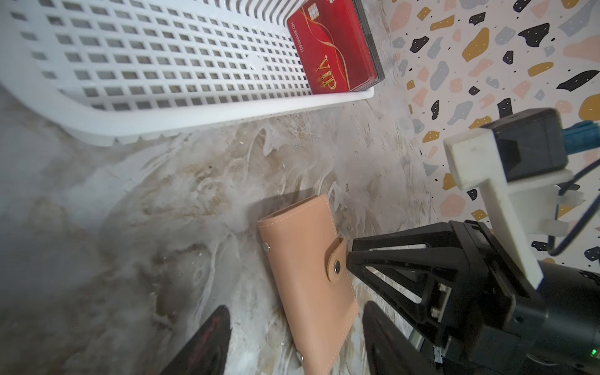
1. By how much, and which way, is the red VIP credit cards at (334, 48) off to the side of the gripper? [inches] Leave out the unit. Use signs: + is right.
1.4
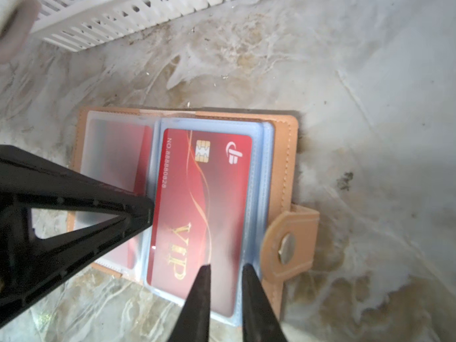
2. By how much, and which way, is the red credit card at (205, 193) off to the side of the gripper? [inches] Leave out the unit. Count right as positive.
-0.5
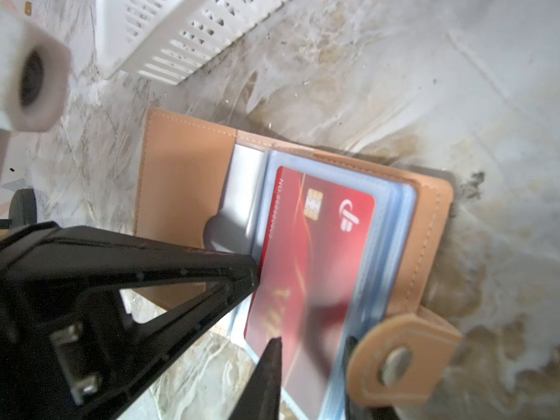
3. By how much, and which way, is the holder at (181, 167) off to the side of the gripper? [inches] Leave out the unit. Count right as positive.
-2.9
